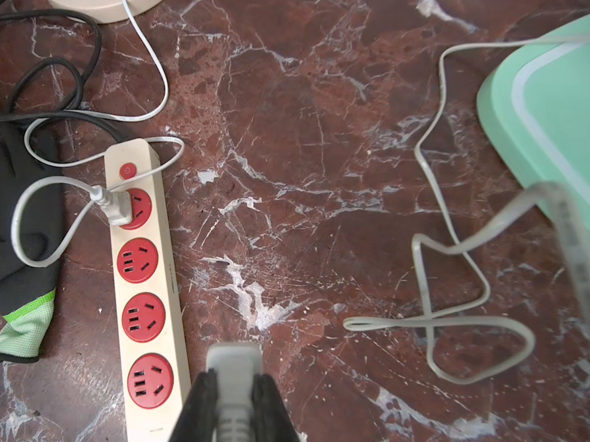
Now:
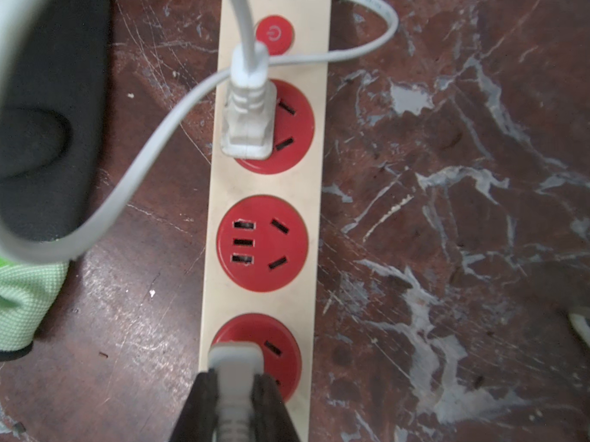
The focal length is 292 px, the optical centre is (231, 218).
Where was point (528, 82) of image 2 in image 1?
[258, 152]
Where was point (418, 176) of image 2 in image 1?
[219, 209]
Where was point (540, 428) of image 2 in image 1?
[310, 315]
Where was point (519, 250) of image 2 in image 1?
[275, 229]
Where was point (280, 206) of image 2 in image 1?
[142, 241]
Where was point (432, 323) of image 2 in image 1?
[243, 279]
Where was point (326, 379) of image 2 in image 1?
[197, 326]
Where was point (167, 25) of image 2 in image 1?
[89, 176]
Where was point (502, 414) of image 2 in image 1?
[290, 315]
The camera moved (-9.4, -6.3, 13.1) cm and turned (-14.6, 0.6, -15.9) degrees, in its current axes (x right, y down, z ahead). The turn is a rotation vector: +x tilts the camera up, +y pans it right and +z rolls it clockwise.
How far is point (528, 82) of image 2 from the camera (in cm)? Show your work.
Same point in image 1: (258, 152)
Lens distortion: small, but non-square pixels can throw off triangulation
Estimated depth ≈ 14.1 cm
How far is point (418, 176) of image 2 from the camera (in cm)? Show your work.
Same point in image 1: (219, 209)
Lens distortion: small
With the camera's turn undone = (219, 209) rotated by (14.6, -0.6, 15.9) degrees = (229, 130)
Parallax in x = 229 - 418 = -189 px
Pixels from centre = 229 - 231 = -2 px
Depth = (focal length × move right - pixels from centre × move ahead) / parallax = (292 × (-9.4) - (-2) × 13.1) / (-189) = (-2744.8 - (-26.2)) / (-189) = -2718.6 / (-189) = 14.4 cm
